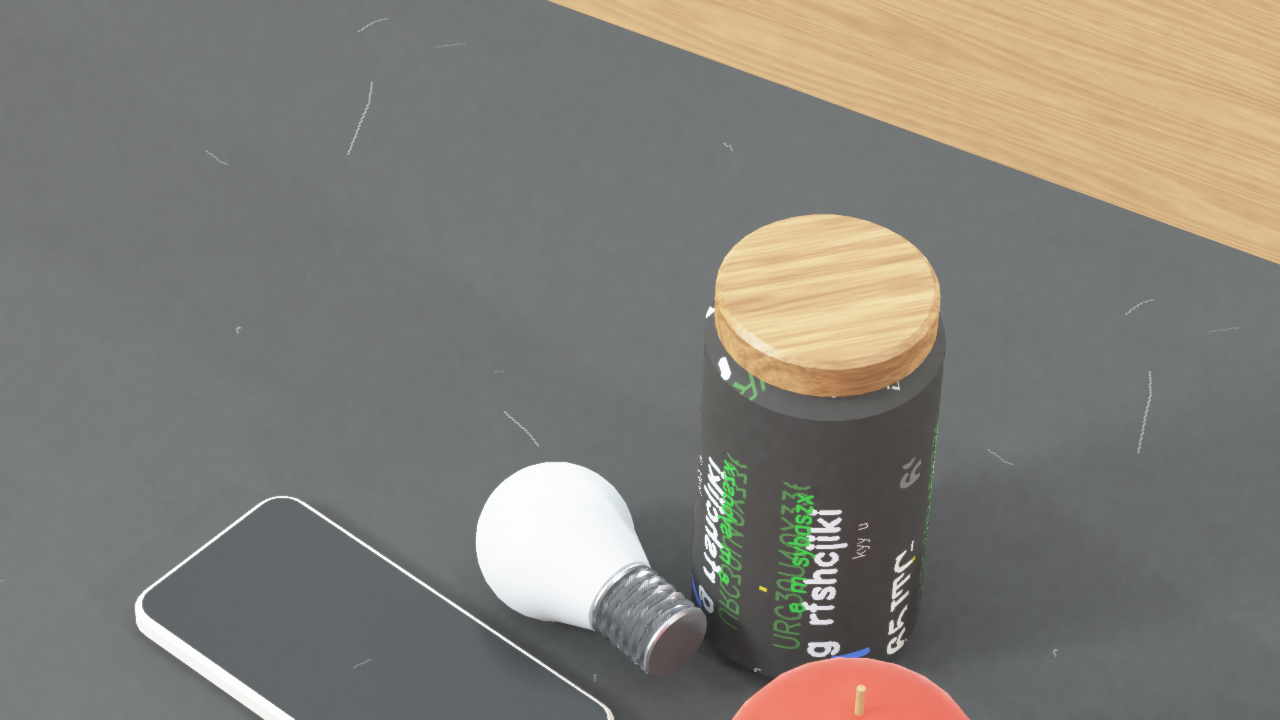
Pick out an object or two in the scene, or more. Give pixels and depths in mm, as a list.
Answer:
- jar (816, 443): 1373 mm

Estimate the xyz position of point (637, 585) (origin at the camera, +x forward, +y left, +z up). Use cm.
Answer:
(143.0, 0.1, -6.8)

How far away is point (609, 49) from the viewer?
1664mm

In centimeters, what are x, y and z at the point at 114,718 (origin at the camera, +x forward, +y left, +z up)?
(143.6, 15.9, -10.8)

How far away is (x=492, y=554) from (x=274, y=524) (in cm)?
8.0

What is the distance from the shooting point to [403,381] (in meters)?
1.543

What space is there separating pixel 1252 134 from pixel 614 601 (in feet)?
4.966

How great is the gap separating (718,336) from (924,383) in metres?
0.062

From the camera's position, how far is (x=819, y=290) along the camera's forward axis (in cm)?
137.7

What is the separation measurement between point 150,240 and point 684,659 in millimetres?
266

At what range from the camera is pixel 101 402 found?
5.027ft

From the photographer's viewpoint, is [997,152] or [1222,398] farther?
[997,152]

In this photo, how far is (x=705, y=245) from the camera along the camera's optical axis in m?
1.593

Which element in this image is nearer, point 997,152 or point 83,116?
point 83,116

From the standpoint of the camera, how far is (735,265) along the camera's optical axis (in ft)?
4.538

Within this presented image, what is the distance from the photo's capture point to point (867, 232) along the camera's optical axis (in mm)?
1395

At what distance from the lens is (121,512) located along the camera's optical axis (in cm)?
149.8

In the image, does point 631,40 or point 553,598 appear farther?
point 631,40
